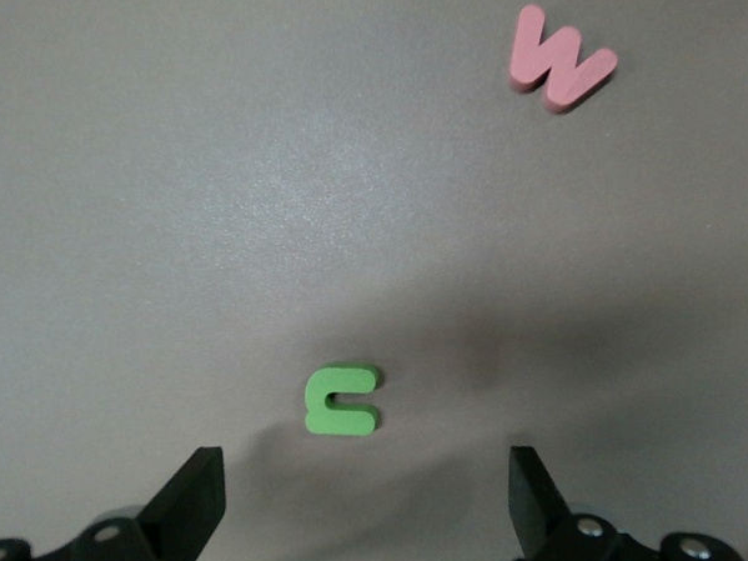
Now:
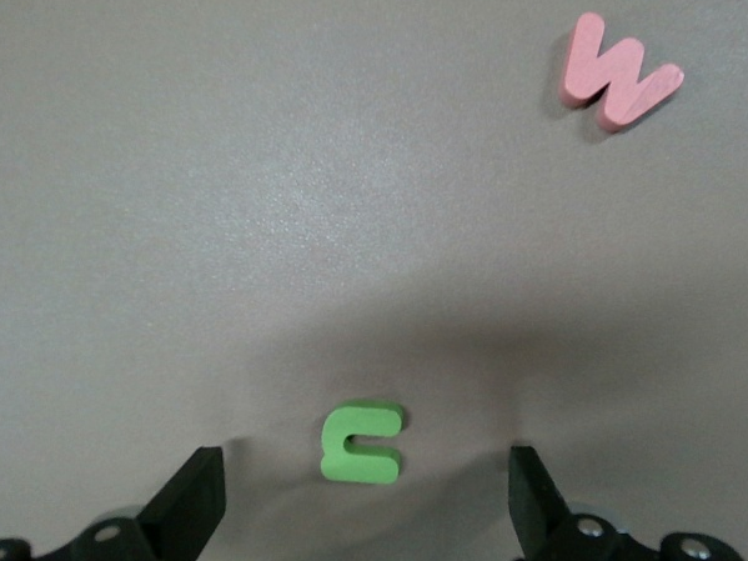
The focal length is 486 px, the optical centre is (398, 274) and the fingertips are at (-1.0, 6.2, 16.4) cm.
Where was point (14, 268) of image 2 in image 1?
[23, 255]
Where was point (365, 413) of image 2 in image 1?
[343, 372]
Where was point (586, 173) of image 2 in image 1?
[535, 150]
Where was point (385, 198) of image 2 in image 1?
[354, 179]
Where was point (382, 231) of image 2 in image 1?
[353, 210]
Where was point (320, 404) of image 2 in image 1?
[303, 367]
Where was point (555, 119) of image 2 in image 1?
[504, 102]
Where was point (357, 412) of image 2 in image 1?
[336, 373]
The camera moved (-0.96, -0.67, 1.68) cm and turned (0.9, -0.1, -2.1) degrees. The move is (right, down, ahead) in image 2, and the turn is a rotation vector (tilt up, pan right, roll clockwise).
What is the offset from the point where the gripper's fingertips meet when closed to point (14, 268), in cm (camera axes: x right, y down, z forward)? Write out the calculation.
Match in image 1: (23, 255)
Lens distortion: small
Corrected for the turn = (23, 255) rotated by (-0.9, 0.1, 2.1) degrees = (25, 249)
Disparity in y = 249 − 268 = -19 px
Pixels from centre = 249 − 274 = -25 px
Depth = (focal length × move down − pixels from centre × move ahead) ÷ disparity = (486 × (-0.67) − (-25) × 1.68) ÷ (-19) = (-325.62 − (-42)) ÷ (-19) = -283.62 ÷ (-19) = 14.9 cm
Right of the camera = (x − centre x) × depth ÷ focal length = (14 − 398) × 14.9 ÷ 486 = -11.8 cm
Down from the camera = (y − centre y) × depth ÷ focal length = (268 − 274) × 14.9 ÷ 486 = -0.2 cm
Offset = (right, down, depth) − fingertips = (-11.8, -0.2, 14.9) − (-1.0, 6.2, 16.4) = (-10.8, -6.4, -1.5) cm
Is that point where the fingertips would close? no
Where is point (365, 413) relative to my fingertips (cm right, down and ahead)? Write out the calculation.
Match in image 1: (343, 372)
Lens distortion: small
Corrected for the turn = (343, 372) rotated by (-0.9, 0.1, 2.1) degrees = (340, 378)
Disparity in y = 378 − 413 = -35 px
Pixels from centre = 378 − 274 = 104 px
Depth = (focal length × move down − pixels from centre × move ahead) ÷ disparity = (486 × (-0.67) − 104 × 1.68) ÷ (-35) = (-325.62 − 174.72) ÷ (-35) = -500.34 ÷ (-35) = 14.3 cm
Right of the camera = (x − centre x) × depth ÷ focal length = (365 − 398) × 14.3 ÷ 486 = -1.0 cm
Down from the camera = (y − centre y) × depth ÷ focal length = (413 − 274) × 14.3 ÷ 486 = 4.1 cm
Offset = (right, down, depth) − fingertips = (-1.0, 4.1, 14.3) − (-1.0, 6.2, 16.4) = (0.0, -2.1, -2.1) cm
Is that point where the fingertips would close? no
